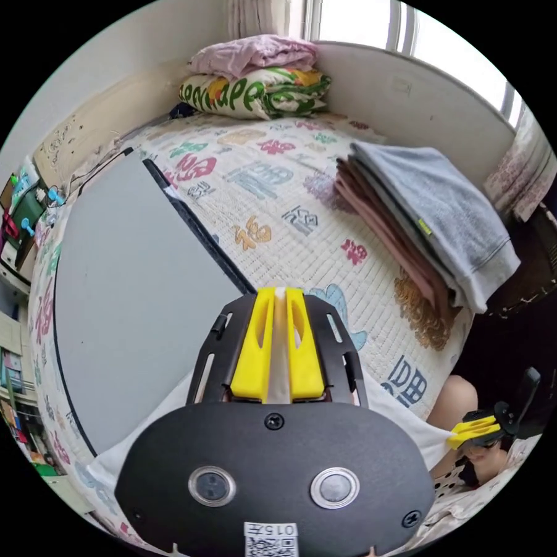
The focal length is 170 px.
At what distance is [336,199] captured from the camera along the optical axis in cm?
59.5

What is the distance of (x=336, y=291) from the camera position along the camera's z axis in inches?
16.90

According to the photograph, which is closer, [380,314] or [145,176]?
[380,314]

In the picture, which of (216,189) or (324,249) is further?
(216,189)

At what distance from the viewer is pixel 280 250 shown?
478 mm

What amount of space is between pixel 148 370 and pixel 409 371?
651mm

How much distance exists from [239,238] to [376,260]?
1.360ft

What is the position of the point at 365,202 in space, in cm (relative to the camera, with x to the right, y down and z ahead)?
(29.7, -26.4, 52.6)

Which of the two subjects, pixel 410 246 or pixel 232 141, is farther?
pixel 232 141

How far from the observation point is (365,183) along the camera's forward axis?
0.496 m

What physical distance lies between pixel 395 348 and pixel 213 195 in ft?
2.490

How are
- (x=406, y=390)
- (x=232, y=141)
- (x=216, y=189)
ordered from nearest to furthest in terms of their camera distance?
(x=406, y=390)
(x=216, y=189)
(x=232, y=141)

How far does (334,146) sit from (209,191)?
2.718ft

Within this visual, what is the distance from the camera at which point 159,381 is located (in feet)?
0.966

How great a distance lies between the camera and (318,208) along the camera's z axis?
56.5 cm

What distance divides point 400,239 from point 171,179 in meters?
0.963

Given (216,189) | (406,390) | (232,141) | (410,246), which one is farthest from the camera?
(232,141)

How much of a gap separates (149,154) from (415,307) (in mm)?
1734

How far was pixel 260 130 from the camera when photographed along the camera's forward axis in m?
0.977

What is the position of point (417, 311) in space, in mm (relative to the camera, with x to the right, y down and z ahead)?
(405, 92, 407)

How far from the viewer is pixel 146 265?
1.414ft

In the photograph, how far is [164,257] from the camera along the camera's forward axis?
1.445ft

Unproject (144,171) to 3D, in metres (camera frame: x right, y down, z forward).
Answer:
(-0.757, -0.615, 0.708)
